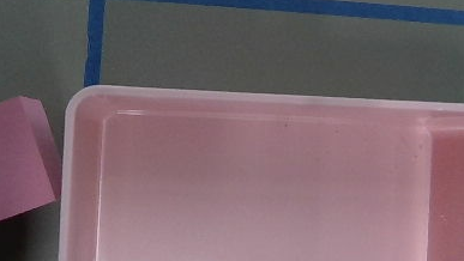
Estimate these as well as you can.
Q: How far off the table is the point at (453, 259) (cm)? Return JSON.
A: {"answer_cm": 3}
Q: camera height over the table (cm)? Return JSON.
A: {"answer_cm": 36}
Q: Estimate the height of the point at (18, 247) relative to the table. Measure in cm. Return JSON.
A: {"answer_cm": 0}
